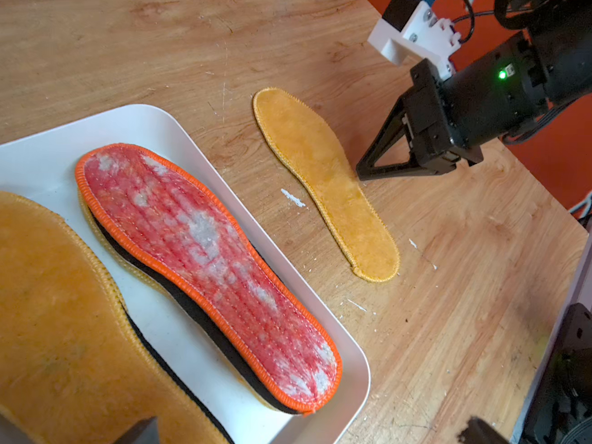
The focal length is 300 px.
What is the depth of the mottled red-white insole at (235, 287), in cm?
21.0
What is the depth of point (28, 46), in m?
0.263
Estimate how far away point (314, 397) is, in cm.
20.8
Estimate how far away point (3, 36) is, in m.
0.259
